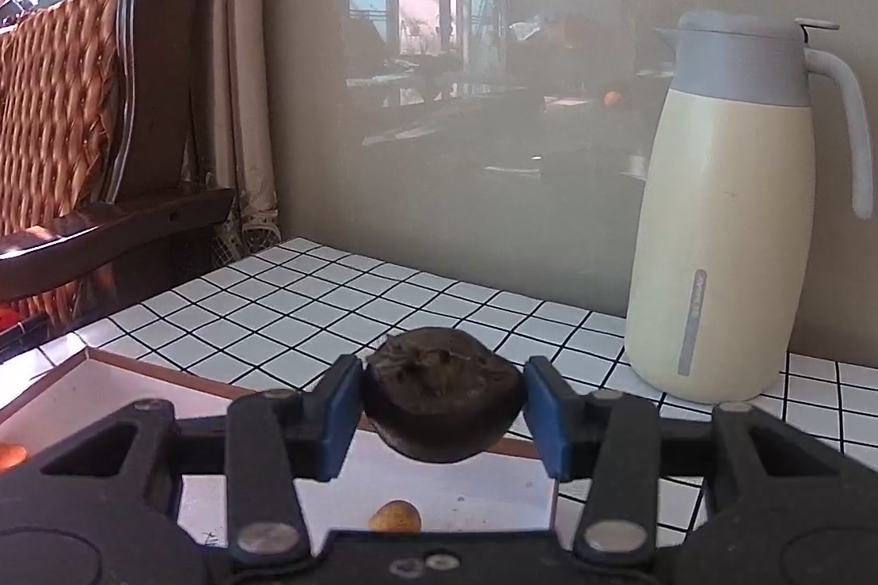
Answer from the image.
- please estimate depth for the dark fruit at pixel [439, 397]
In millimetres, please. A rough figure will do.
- 122 millimetres
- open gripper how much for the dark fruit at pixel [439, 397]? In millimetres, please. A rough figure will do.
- 34 millimetres
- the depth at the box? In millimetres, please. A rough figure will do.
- 300 millimetres
